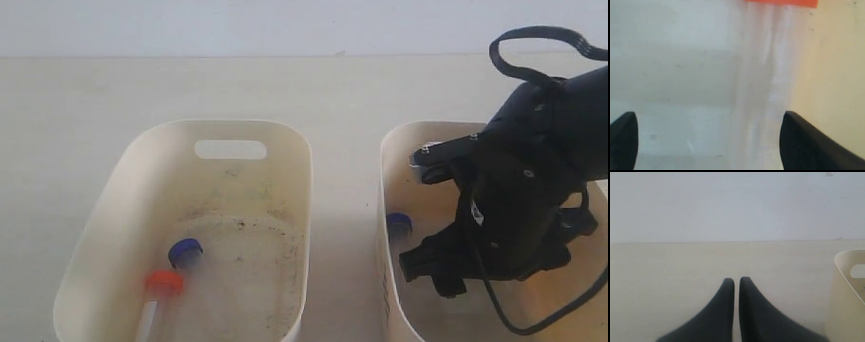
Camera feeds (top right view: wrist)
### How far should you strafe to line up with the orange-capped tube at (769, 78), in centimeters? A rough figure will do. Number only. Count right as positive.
+4

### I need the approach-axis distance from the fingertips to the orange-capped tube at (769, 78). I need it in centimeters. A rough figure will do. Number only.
3

